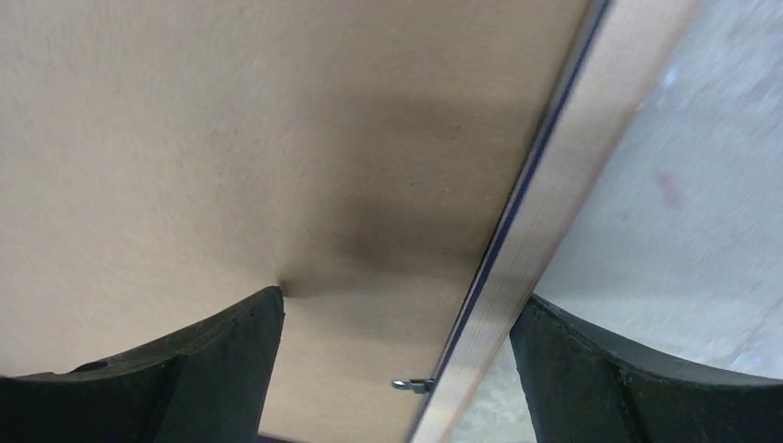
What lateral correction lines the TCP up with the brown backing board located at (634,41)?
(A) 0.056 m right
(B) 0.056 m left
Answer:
(A)
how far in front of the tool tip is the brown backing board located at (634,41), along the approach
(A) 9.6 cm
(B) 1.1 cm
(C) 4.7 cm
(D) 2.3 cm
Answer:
(B)
